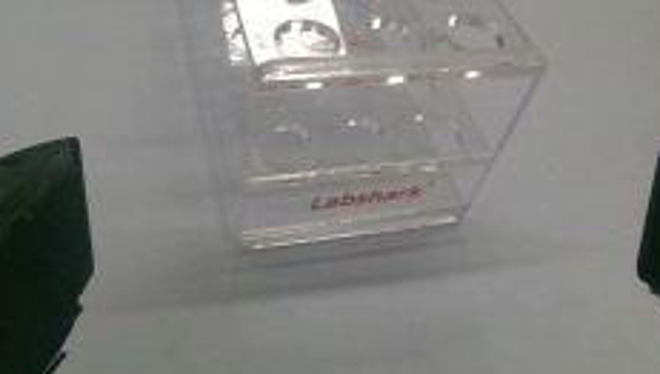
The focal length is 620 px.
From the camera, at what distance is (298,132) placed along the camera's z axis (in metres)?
0.175

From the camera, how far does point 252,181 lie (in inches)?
6.92

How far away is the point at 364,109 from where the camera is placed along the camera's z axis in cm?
17.6

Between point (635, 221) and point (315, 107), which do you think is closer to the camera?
point (315, 107)

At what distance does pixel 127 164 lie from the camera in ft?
0.691

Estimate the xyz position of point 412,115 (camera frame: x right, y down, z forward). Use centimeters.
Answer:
(2.4, -2.1, 18.0)

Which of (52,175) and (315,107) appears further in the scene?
(315,107)

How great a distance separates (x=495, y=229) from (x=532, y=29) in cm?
13.1

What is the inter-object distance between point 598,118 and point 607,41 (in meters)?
0.061

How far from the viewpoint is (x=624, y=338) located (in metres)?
0.202

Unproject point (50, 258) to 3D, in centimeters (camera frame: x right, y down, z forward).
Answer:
(-3.5, 0.9, 7.6)

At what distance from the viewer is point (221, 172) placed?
21.6cm

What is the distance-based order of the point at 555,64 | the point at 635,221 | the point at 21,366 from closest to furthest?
the point at 21,366
the point at 635,221
the point at 555,64

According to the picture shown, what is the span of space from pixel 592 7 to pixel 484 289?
198 millimetres

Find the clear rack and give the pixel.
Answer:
[344, 47]

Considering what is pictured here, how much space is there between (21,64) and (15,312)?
0.640 feet

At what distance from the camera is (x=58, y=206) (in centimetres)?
7.8

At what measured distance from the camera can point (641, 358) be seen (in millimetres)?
198
